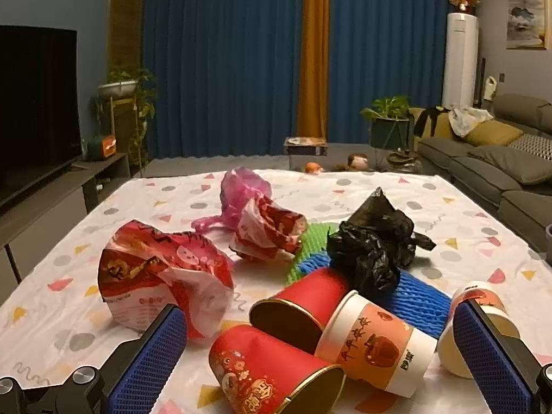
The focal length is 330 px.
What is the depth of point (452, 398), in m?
0.231
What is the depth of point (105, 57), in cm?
203.0
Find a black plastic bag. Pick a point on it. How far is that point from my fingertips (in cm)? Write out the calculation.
Where the fingertips would meet: at (320, 301), depth ~ 13.1 cm
Black plastic bag: at (376, 244), depth ~ 34.0 cm
Forward = object depth - fingertip depth = 34.0 - 13.1 = 20.9 cm
Right of the fingertips ~ 5.8 cm
Down from the fingertips ~ -0.4 cm
Distance = sqrt(forward**2 + right**2 + down**2) = sqrt(20.9**2 + 5.8**2 + (-0.4)**2) = 21.7 cm
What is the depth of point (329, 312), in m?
0.271
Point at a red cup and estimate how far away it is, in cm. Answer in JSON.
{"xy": [277, 386], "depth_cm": 18.7}
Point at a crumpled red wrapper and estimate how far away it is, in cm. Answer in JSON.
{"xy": [162, 277], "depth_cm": 28.1}
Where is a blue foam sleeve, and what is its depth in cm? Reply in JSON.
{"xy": [412, 299], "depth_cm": 32.5}
